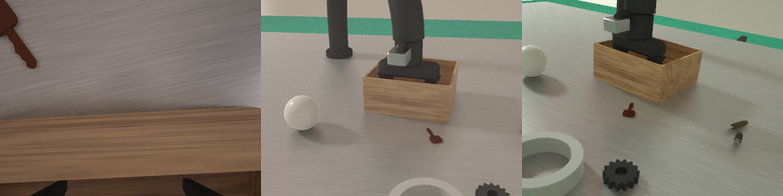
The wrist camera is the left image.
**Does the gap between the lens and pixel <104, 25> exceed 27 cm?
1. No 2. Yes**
1. No

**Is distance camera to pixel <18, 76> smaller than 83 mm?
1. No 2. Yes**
1. No

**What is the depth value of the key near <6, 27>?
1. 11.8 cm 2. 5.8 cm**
1. 11.8 cm

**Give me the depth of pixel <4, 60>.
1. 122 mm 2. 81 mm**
1. 122 mm

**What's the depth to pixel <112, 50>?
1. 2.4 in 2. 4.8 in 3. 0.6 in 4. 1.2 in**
2. 4.8 in

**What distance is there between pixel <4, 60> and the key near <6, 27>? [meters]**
0.022 m.

